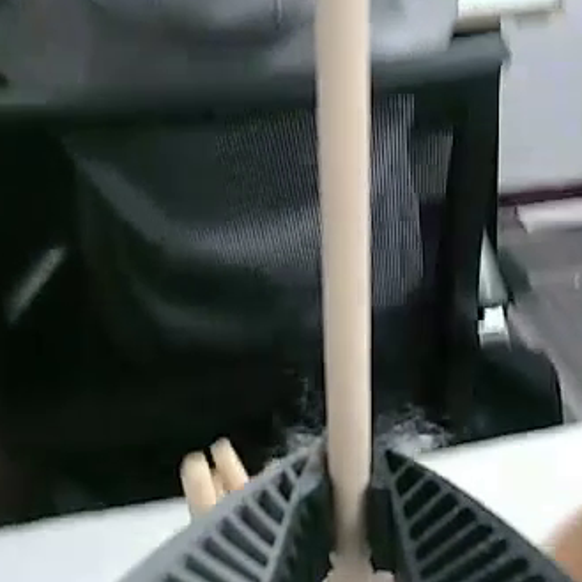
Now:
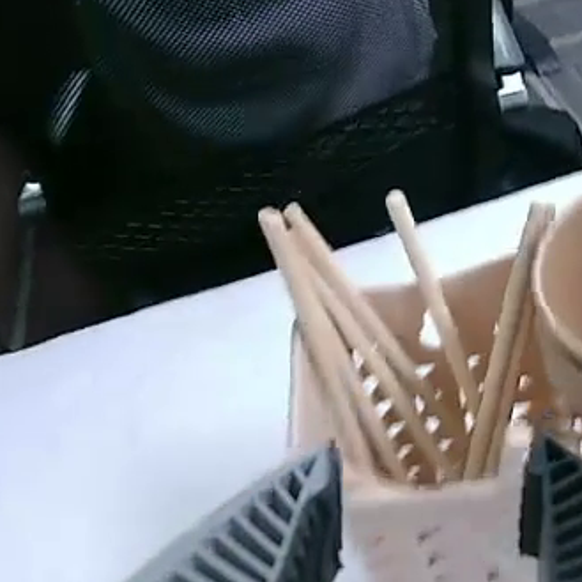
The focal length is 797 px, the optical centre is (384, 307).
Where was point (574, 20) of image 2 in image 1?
[552, 259]
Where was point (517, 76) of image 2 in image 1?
[499, 312]
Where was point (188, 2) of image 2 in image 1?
[184, 205]
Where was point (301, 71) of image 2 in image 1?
[287, 284]
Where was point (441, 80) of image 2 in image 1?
[423, 309]
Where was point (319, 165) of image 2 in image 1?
[290, 378]
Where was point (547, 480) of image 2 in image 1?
on the gripper
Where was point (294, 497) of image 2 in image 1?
on the gripper
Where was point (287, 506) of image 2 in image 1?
on the gripper
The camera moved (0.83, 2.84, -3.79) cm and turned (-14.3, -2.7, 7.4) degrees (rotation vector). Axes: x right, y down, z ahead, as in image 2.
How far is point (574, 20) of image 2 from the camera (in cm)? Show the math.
Same point in image 1: (552, 259)
Lens distortion: small
With the camera's turn undone = (552, 259) rotated by (14.3, 2.7, -7.4) degrees = (580, 25)
Disparity in x = 580 − 574 = 6 px, too small to triangulate
Depth ≈ 191.7 cm
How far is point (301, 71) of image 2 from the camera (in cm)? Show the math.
Same point in image 1: (287, 284)
Lens distortion: small
With the camera's turn undone = (287, 284) rotated by (14.3, 2.7, -7.4) degrees = (307, 91)
Disparity in y = 91 − 71 = 20 px
Pixels from centre = 91 − 307 = -216 px
Depth = (focal length × move down − pixels from centre × move ahead) / disparity = (797 × 2.84 − (-216) × (-3.79)) / 20 = (2263.48 − 818.64) / 20 = 1444.84 / 20 = 72.2 cm
